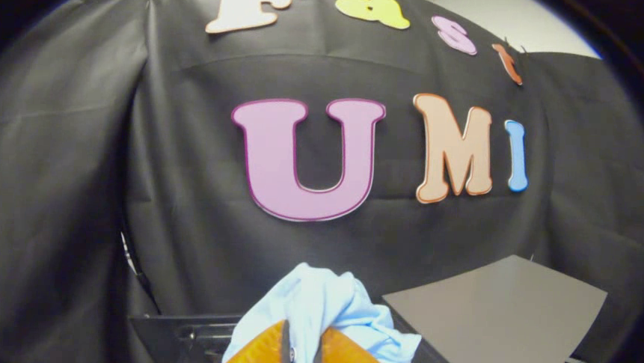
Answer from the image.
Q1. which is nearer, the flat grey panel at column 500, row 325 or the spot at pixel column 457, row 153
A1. The flat grey panel at column 500, row 325.

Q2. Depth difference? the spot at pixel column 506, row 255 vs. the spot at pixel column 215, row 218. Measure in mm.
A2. 188 mm.

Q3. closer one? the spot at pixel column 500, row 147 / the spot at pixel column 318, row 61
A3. The spot at pixel column 318, row 61.

